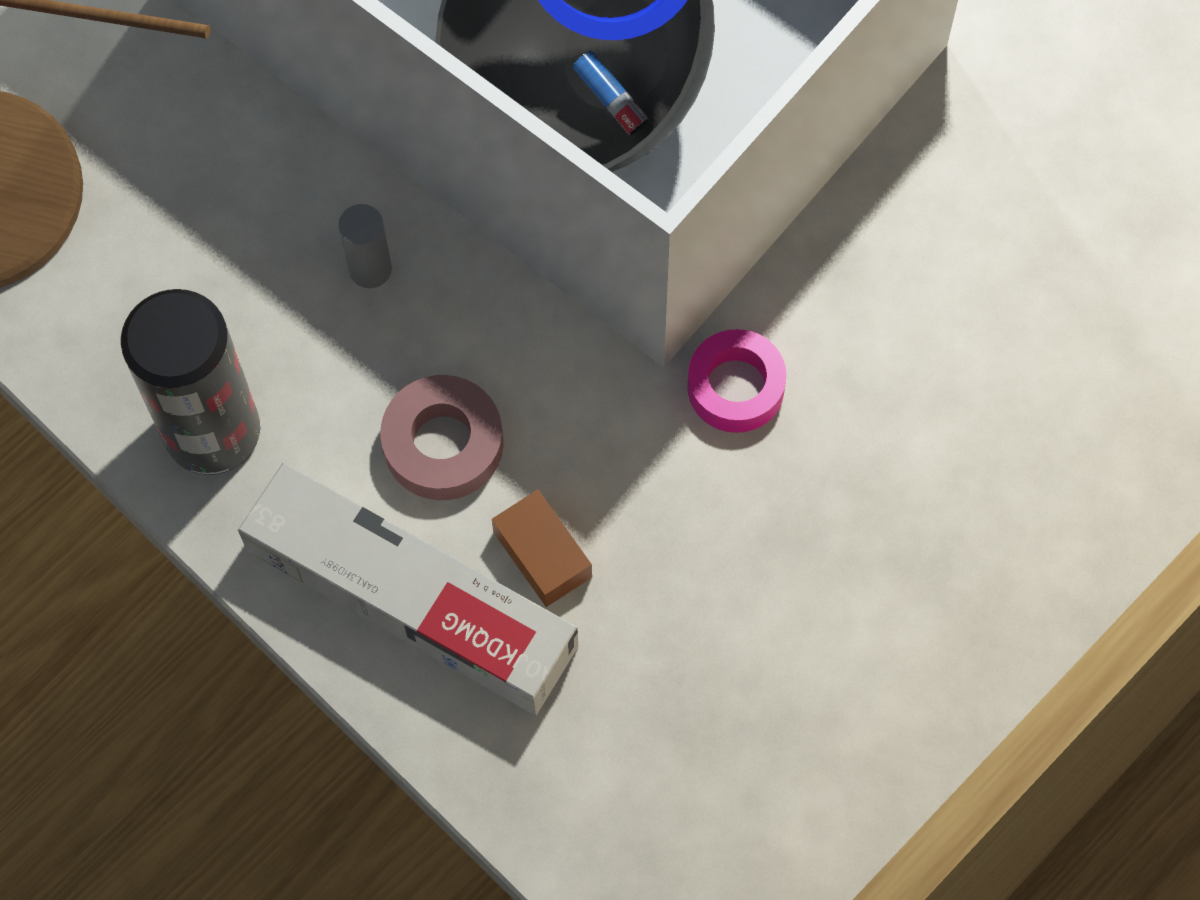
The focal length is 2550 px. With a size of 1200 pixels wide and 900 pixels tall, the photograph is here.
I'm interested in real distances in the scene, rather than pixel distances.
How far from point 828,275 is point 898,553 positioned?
16.6cm

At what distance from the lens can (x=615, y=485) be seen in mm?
1377

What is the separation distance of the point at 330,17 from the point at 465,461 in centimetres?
24.4

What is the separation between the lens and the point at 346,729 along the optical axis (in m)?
1.34

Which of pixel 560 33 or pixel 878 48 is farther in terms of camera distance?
pixel 560 33

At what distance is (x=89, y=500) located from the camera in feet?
7.09

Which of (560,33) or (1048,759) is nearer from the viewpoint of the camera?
(1048,759)

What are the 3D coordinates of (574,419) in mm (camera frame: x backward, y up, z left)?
(-1391, 17, 14)

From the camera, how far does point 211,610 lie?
6.981ft

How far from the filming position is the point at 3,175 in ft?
4.69

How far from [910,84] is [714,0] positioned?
124 mm

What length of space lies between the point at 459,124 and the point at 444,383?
14.4 cm

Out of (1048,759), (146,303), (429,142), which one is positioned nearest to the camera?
(1048,759)

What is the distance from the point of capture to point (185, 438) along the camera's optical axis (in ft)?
4.35

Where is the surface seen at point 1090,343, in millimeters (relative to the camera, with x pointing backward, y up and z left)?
(-1404, 59, -270)

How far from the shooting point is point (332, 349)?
1406 millimetres

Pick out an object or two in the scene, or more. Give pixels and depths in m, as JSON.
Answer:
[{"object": "cylinder", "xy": [365, 245], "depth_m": 1.368}]

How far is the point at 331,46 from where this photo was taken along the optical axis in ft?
4.47
